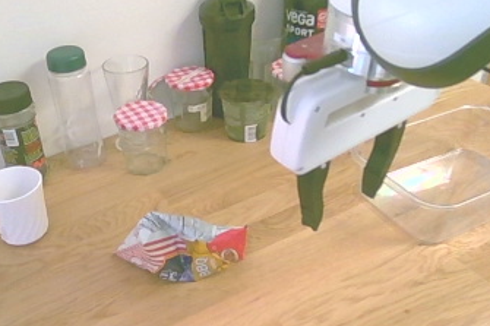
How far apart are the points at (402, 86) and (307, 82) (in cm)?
11.8
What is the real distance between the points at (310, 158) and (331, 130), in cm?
2.9
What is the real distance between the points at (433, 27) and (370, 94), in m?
0.189
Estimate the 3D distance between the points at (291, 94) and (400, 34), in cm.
13.6
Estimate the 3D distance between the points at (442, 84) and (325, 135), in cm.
14.8
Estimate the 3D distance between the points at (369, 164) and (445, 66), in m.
0.287
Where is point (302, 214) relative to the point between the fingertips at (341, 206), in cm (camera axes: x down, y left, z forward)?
0.7, 4.5, -2.1
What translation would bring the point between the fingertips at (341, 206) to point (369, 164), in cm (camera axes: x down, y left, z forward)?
-4.4, -2.9, -0.1
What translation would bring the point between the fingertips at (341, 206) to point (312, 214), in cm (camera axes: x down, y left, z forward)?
0.6, 3.9, -3.8
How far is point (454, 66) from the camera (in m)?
0.321
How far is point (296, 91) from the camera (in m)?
0.456
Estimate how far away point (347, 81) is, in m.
0.467
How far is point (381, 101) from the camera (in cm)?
50.9
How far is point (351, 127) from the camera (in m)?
0.503
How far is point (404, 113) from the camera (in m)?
0.542
